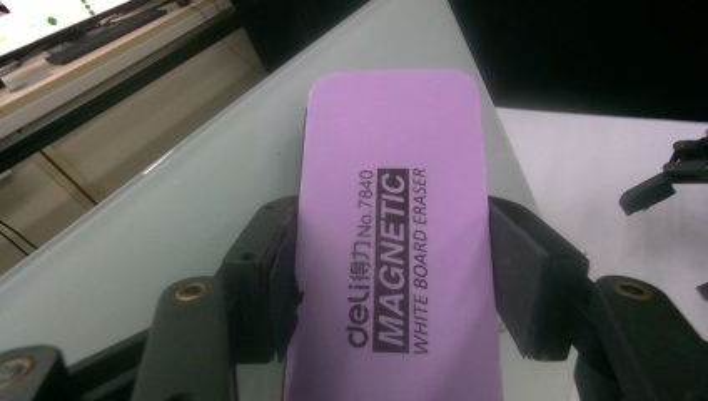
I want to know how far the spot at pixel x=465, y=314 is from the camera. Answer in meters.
0.078 m
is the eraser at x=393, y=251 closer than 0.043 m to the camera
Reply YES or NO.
NO
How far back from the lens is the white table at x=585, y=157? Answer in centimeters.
43.5 cm
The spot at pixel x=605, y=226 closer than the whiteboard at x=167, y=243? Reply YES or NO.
NO
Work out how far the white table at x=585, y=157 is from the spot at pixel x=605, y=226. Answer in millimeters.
110 mm
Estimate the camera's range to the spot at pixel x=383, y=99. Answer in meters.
0.090 m
